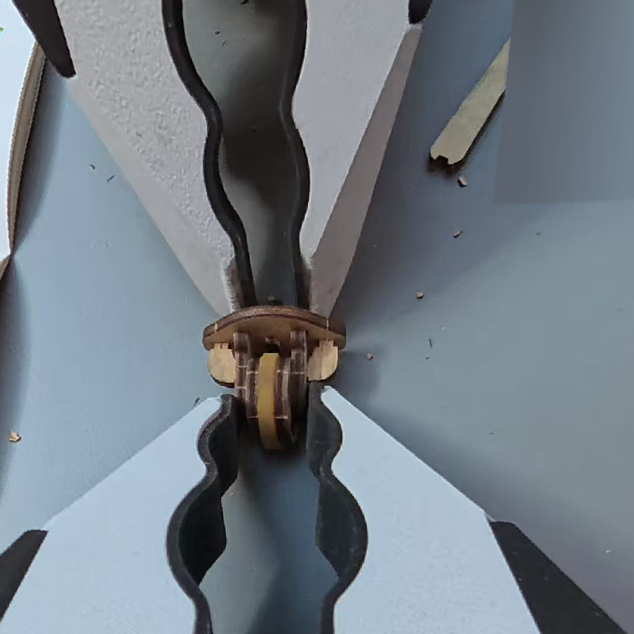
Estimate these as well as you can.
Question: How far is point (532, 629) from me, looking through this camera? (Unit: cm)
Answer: About 7.4 cm from the camera.

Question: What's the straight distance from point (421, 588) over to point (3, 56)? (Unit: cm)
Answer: I'd say 19.3 cm.

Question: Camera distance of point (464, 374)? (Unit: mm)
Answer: 158 mm, roughly.

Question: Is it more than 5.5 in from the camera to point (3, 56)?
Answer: Yes

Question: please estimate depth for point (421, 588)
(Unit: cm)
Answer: Depth: 7.9 cm.

